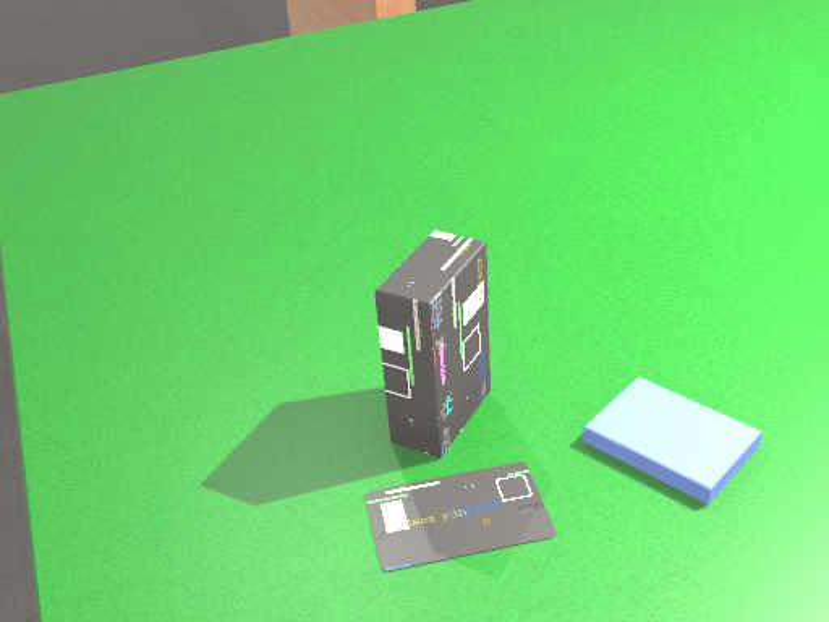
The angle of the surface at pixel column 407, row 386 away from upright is 0 degrees.
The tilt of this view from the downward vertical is 55 degrees.
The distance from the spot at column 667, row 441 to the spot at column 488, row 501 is 9.8 centimetres.
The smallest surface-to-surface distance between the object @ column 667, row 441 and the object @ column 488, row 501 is 3.5 centimetres.
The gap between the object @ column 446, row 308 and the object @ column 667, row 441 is 6.3 centimetres.
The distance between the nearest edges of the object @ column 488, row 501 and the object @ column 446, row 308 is 1.3 centimetres.
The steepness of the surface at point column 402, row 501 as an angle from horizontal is 0 degrees.
